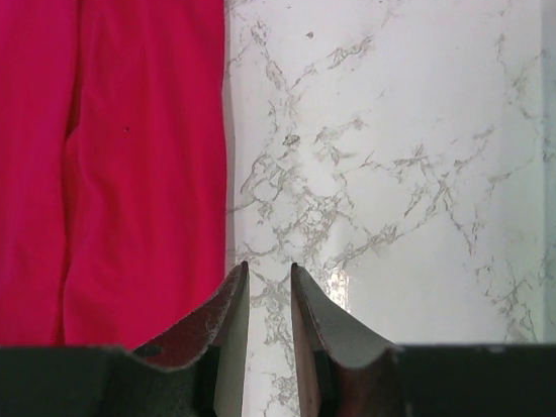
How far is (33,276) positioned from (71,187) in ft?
0.225

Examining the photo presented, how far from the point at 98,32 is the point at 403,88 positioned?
233 mm

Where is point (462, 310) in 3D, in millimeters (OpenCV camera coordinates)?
(129, 72, 274)

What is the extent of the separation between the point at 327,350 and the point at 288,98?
24.6 cm

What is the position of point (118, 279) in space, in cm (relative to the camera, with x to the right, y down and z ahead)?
(-11.2, 5.0, 27.5)

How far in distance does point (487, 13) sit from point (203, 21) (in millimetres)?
211

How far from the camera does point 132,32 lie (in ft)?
0.971

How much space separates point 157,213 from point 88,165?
64 millimetres

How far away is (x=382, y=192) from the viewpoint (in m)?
0.285

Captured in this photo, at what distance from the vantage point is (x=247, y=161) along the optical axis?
29.1 cm

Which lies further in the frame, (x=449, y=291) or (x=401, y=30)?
(x=401, y=30)

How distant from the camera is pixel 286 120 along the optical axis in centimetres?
29.3

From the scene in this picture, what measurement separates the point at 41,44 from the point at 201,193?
170 millimetres

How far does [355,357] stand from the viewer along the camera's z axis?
0.068 m

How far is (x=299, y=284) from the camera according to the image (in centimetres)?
12.6

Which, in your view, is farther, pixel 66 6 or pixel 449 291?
pixel 66 6

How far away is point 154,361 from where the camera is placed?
0.065 m

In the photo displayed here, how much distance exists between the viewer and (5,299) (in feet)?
0.899

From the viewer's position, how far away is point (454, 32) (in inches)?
11.67

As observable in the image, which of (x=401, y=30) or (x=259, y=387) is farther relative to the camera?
(x=401, y=30)

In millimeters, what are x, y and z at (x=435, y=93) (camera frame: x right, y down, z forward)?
(115, -84, 292)
